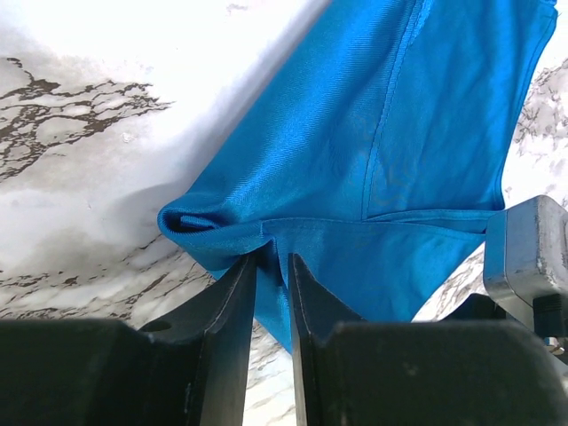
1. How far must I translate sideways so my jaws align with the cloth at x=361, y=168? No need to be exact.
right: 5 cm
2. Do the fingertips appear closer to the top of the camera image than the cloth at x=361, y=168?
no
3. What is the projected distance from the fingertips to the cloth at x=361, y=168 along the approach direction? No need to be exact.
7 cm
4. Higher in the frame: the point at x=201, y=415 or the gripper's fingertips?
the gripper's fingertips
